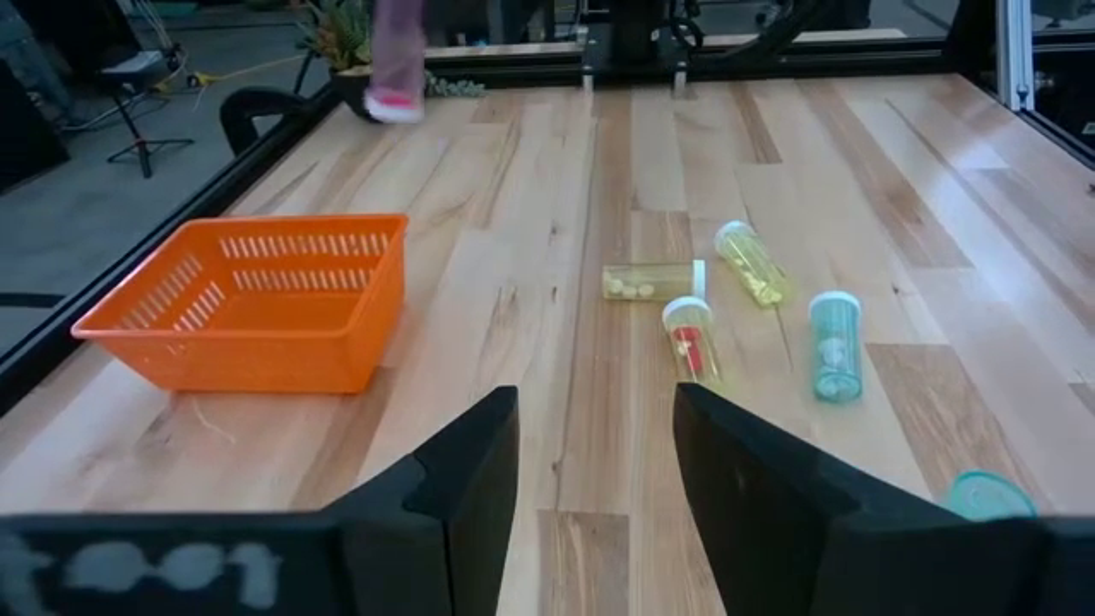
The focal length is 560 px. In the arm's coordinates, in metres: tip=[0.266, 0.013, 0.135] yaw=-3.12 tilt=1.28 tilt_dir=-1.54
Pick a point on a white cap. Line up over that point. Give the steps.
White cap: pixel (686, 300)
Where the gripper would land: below the picture
Gap right in the picture: about 0.060 m
Gap up in the picture: about 0.178 m
Picture right, in the arm's axes = (cos(yaw), sin(yaw)) = (cos(-3.12), sin(-3.12)) = (-1.000, -0.022)
Picture up, in the arm's axes = (-sin(yaw), cos(yaw)) = (0.022, -1.000)
Move = gap right * picture right + gap up * picture up = 0.060 * (-1.000, -0.022) + 0.178 * (0.022, -1.000) = (-0.056, -0.179) m
Goal = tip + move = (0.266, 0.013) + (-0.056, -0.179) = (0.210, -0.166) m
Length of the move = sqrt((-0.056)^2 + (-0.179)^2) = 0.188 m
Lined up to begin with (within 0.02 m)? 0.188 >= 0.02, so no
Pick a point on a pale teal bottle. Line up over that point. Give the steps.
Pale teal bottle: pixel (834, 307)
Where the gripper would land: below the picture
Gap right in the picture: about 0.139 m
Gap up in the picture: about 0.170 m
Picture right, in the arm's axes = (cos(yaw), sin(yaw)) = (cos(-3.12), sin(-3.12)) = (-1.000, -0.022)
Picture up, in the arm's axes = (-sin(yaw), cos(yaw)) = (0.022, -1.000)
Move = gap right * picture right + gap up * picture up = 0.139 * (-1.000, -0.022) + 0.170 * (0.022, -1.000) = (-0.135, -0.173) m
Goal = tip + move = (0.266, 0.013) + (-0.135, -0.173) = (0.131, -0.160) m
Length of the move = sqrt((-0.135)^2 + (-0.173)^2) = 0.219 m
Lined up to begin with (within 0.02 m)? 0.219 >= 0.02, so no
